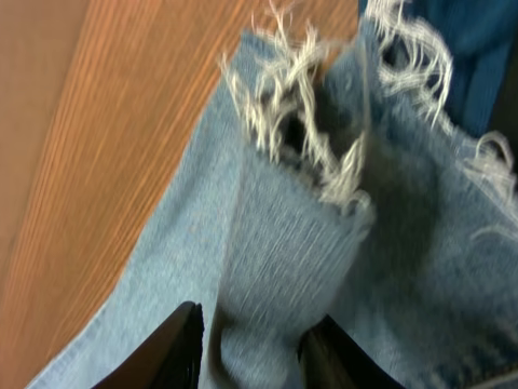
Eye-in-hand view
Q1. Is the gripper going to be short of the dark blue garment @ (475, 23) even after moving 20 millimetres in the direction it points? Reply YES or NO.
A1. YES

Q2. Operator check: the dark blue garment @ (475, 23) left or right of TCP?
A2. right

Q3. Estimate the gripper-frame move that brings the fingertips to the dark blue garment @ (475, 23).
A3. 62 millimetres to the right, 74 millimetres up, 34 millimetres forward

